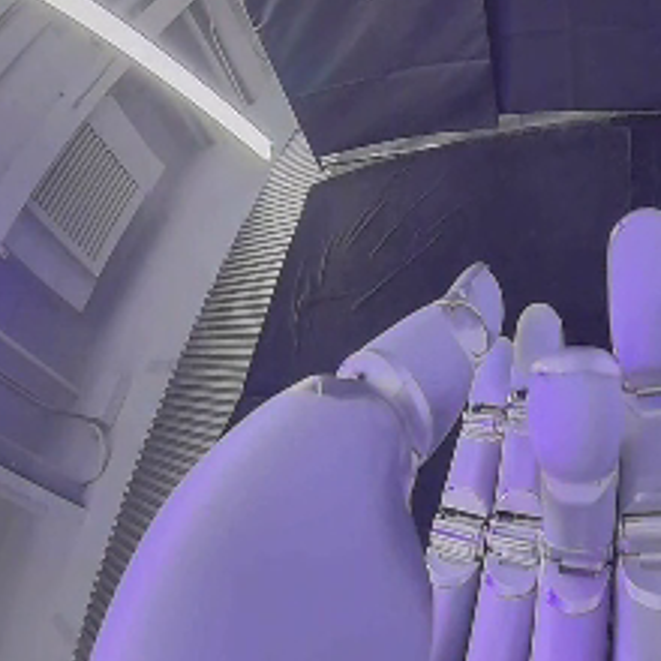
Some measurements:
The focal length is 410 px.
Q: Camera-to-spot at pixel (37, 623) range in feet? No need to be exact.
A: 4ft
Q: Of the spot at pixel (428, 142) and the spot at pixel (157, 109), which lies nearer to the camera?
A: the spot at pixel (428, 142)
Q: How far away from the viewer does the spot at pixel (332, 142) sit in feet? No need to be exact.
A: 5ft
Q: Could you estimate how far the spot at pixel (313, 271) is from the camera in feet? No need to be exact.
A: 4ft
Q: Is the spot at pixel (130, 344) more in the foreground than the spot at pixel (350, 46)? (Y/N)
A: N
Q: What distance is there between the spot at pixel (157, 109) and the spot at pixel (428, 142) in feet? No need to be exact.
A: 5ft
